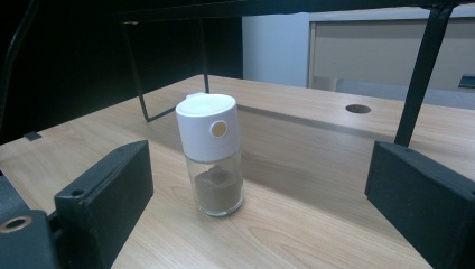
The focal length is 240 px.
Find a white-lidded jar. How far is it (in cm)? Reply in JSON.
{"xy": [206, 111], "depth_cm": 29.0}
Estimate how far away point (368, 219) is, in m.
0.332
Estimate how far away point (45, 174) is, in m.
0.475
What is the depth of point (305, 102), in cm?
73.0
